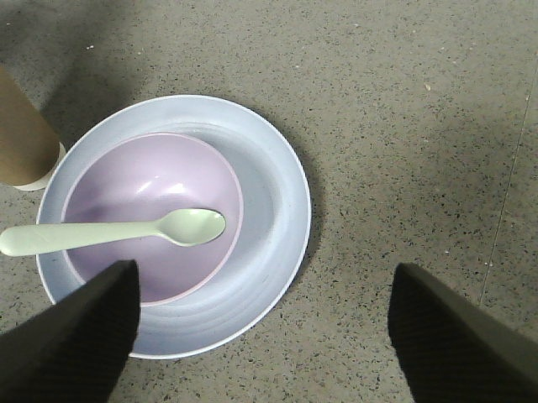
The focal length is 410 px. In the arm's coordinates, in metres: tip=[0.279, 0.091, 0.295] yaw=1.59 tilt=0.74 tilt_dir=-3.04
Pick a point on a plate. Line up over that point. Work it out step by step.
Plate: pixel (187, 327)
Where the gripper would land: (281, 327)
Offset right in the picture ≈ -0.070 m
Offset up in the picture ≈ -0.001 m
Picture right, in the arm's axes = (cos(yaw), sin(yaw)) = (cos(1.59), sin(1.59)) = (-0.019, 1.000)
Picture up, in the arm's axes = (-sin(yaw), cos(yaw)) = (-1.000, -0.019)
Move = offset right · picture right + offset up · picture up = -0.070 · (-0.019, 1.000) + (-0.001) · (-1.000, -0.019) = (0.002, -0.070) m
Target = tip + move = (0.279, 0.091) + (0.002, -0.070) = (0.281, 0.021) m
Distance to move = √(0.002² + (-0.070)²) = 0.070 m
Lined up before the move (within 0.02 m)? 0.070 ≥ 0.02, so no
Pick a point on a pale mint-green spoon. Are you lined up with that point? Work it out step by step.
Pale mint-green spoon: pixel (187, 227)
Where the gripper would land: (281, 327)
Offset right in the picture ≈ -0.077 m
Offset up in the picture ≈ 0.076 m
Picture right, in the arm's axes = (cos(yaw), sin(yaw)) = (cos(1.59), sin(1.59)) = (-0.019, 1.000)
Picture up, in the arm's axes = (-sin(yaw), cos(yaw)) = (-1.000, -0.019)
Move = offset right · picture right + offset up · picture up = -0.077 · (-0.019, 1.000) + 0.076 · (-1.000, -0.019) = (-0.075, -0.078) m
Target = tip + move = (0.279, 0.091) + (-0.075, -0.078) = (0.204, 0.013) m
Distance to move = √((-0.075)² + (-0.078)²) = 0.108 m
Lined up (within 0.02 m)? 0.108 ≥ 0.02, so no
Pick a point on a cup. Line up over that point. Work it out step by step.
Cup: pixel (32, 150)
Where the gripper would land: (281, 327)
Offset right in the picture ≈ -0.203 m
Offset up in the picture ≈ 0.134 m
Picture right, in the arm's axes = (cos(yaw), sin(yaw)) = (cos(1.59), sin(1.59)) = (-0.019, 1.000)
Picture up, in the arm's axes = (-sin(yaw), cos(yaw)) = (-1.000, -0.019)
Move = offset right · picture right + offset up · picture up = -0.203 · (-0.019, 1.000) + 0.134 · (-1.000, -0.019) = (-0.130, -0.206) m
Target = tip + move = (0.279, 0.091) + (-0.130, -0.206) = (0.149, -0.115) m
Distance to move = √((-0.130)² + (-0.206)²) = 0.244 m
Lined up before the move (within 0.02 m)? 0.244 ≥ 0.02, so no
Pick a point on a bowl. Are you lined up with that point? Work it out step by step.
Bowl: pixel (155, 174)
Where the gripper would land: (281, 327)
Offset right in the picture ≈ -0.110 m
Offset up in the picture ≈ 0.125 m
Picture right, in the arm's axes = (cos(yaw), sin(yaw)) = (cos(1.59), sin(1.59)) = (-0.019, 1.000)
Picture up, in the arm's axes = (-sin(yaw), cos(yaw)) = (-1.000, -0.019)
Move = offset right · picture right + offset up · picture up = -0.110 · (-0.019, 1.000) + 0.125 · (-1.000, -0.019) = (-0.123, -0.112) m
Target = tip + move = (0.279, 0.091) + (-0.123, -0.112) = (0.156, -0.021) m
Distance to move = √((-0.123)² + (-0.112)²) = 0.166 m
Lined up (within 0.02 m)? 0.166 ≥ 0.02, so no
